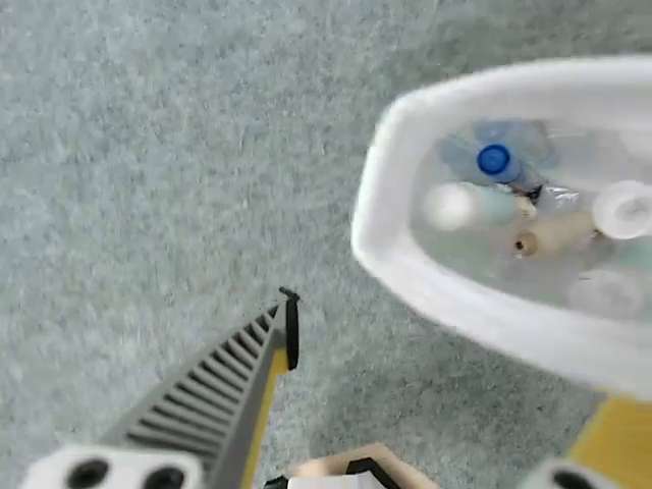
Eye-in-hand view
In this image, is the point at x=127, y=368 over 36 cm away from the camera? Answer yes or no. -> No.
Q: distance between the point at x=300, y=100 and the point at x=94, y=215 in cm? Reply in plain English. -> The Euclidean distance from the point at x=300, y=100 to the point at x=94, y=215 measures 13.2 cm.
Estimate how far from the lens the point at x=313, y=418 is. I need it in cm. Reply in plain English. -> Measured from the camera, the point at x=313, y=418 is 27.3 cm away.
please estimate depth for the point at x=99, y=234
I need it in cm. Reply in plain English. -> The distance between the lens and the point at x=99, y=234 is 26.3 cm.
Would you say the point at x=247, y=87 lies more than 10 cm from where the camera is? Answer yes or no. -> Yes.
